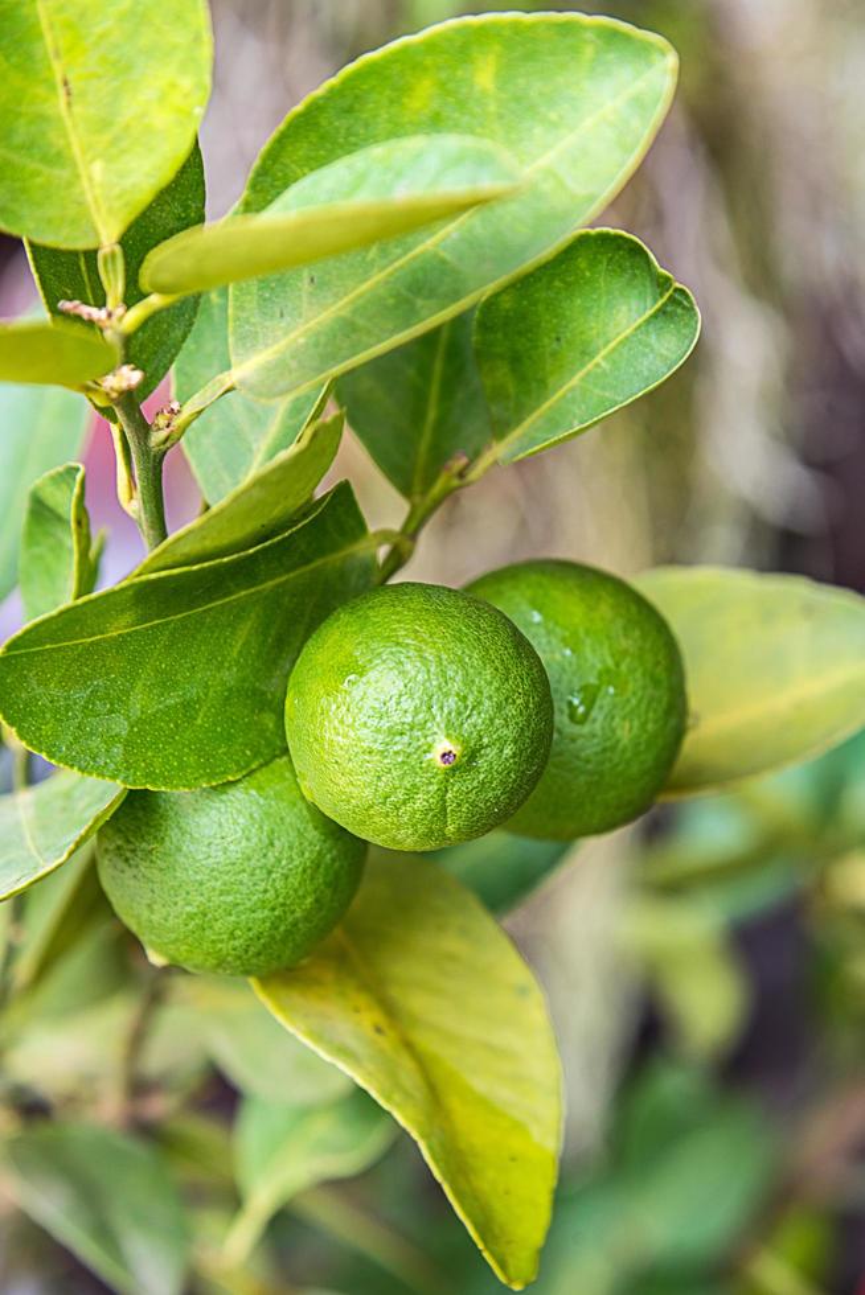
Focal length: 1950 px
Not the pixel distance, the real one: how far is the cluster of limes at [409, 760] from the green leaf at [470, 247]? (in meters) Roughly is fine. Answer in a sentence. The estimated distance from the green leaf at [470, 247] to the cluster of limes at [409, 760] is 0.08 meters.
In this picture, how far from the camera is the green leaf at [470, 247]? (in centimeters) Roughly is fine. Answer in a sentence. The green leaf at [470, 247] appears at a camera distance of 30 centimeters.
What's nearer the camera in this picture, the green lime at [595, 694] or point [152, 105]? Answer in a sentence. Weighing the green lime at [595, 694] against point [152, 105] for camera distance, the nearer is point [152, 105].
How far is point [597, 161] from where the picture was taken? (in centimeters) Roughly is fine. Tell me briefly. Along the camera's viewing axis, point [597, 161] is 29 centimeters out.
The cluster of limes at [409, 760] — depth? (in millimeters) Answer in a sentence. The distance from the camera to the cluster of limes at [409, 760] is 306 millimeters.
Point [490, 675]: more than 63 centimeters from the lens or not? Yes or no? No
